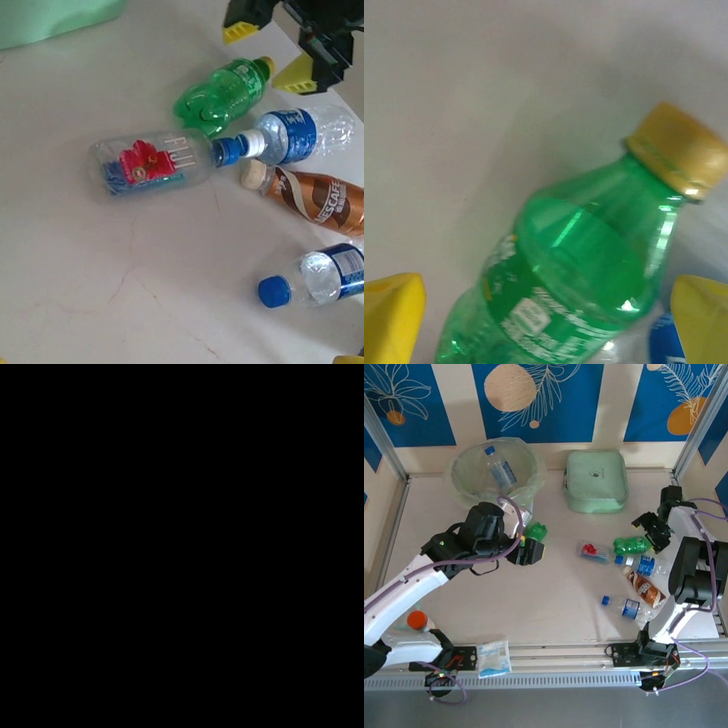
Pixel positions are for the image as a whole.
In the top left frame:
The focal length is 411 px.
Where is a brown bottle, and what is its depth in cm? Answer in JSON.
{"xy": [323, 200], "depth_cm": 45.0}
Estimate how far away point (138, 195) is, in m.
0.42
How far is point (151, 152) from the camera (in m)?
0.39
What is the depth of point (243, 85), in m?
0.46
